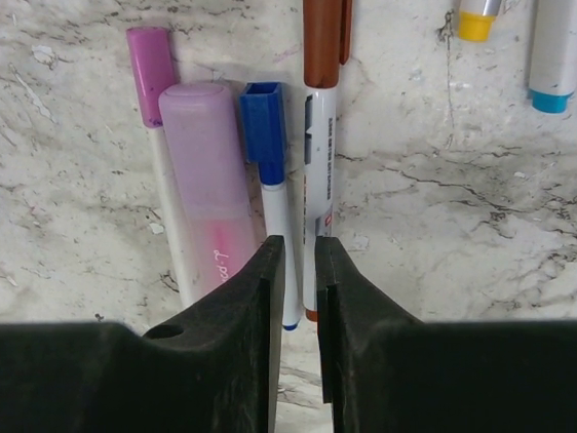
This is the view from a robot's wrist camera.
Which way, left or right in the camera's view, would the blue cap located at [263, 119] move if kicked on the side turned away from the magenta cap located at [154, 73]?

Left.

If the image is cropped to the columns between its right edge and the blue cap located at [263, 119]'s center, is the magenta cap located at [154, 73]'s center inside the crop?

No.

